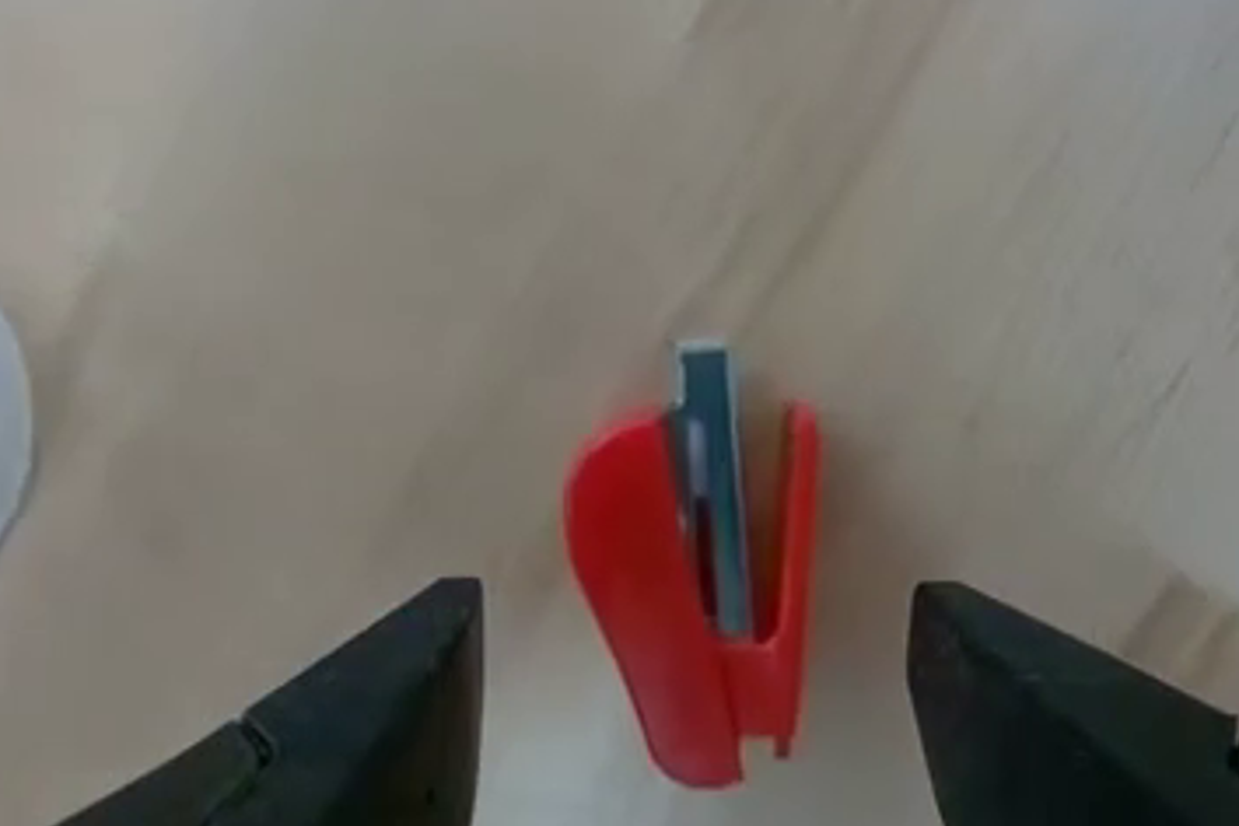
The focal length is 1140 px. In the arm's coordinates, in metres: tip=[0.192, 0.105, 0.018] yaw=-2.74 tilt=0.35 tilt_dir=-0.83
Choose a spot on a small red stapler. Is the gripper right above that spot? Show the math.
Small red stapler: pixel (663, 642)
Spot straight below the gripper: (707, 639)
Offset right in the image ~ -0.004 m
Offset up in the image ~ 0.000 m
Image right, in the arm's axes = (cos(yaw), sin(yaw)) = (cos(-2.74), sin(-2.74)) = (-0.920, -0.391)
Image up, in the arm's axes = (-sin(yaw), cos(yaw)) = (0.391, -0.920)
Move = offset right * image right + offset up * image up = -0.004 * (-0.920, -0.391) + 0.000 * (0.391, -0.920) = (0.004, 0.002) m
Goal = tip + move = (0.192, 0.105) + (0.004, 0.002) = (0.196, 0.107) m
Distance to move = sqrt(0.004**2 + 0.002**2) = 0.004 m
Lined up (within 0.02 m)? 0.004 < 0.02, so yes
